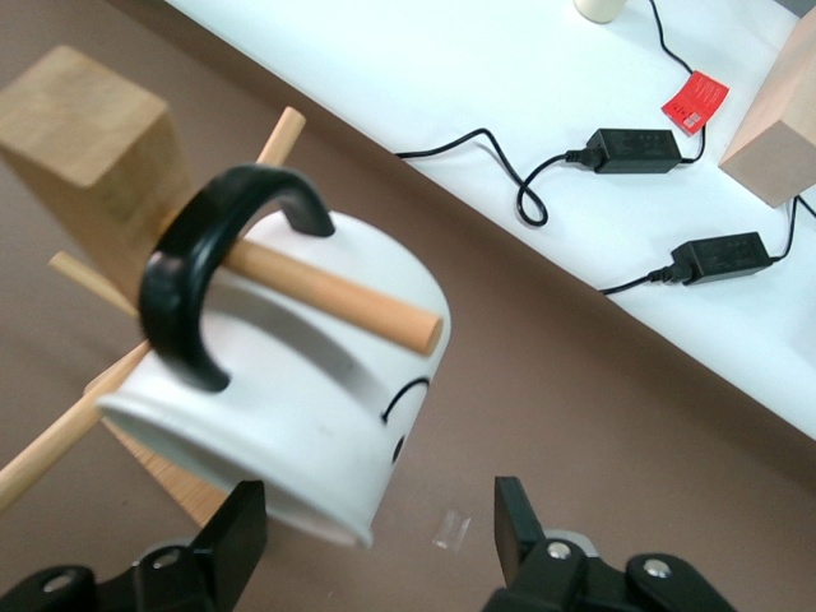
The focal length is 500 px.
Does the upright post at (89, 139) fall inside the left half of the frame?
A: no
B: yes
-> B
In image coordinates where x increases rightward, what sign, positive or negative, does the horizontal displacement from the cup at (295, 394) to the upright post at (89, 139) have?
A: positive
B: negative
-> B
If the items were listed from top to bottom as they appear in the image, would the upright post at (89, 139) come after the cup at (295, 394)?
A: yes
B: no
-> B
